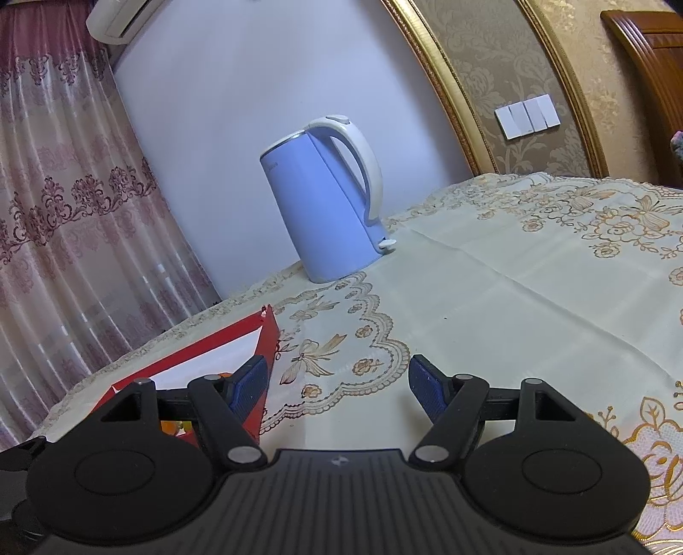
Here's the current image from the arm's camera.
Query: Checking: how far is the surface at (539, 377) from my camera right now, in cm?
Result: 14.9 cm
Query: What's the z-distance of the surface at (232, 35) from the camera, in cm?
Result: 88.4 cm
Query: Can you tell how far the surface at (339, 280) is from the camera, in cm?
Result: 47.2 cm
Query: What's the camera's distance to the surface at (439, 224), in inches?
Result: 19.1 in
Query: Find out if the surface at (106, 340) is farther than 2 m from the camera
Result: No
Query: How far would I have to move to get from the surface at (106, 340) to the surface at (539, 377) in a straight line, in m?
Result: 1.312 m
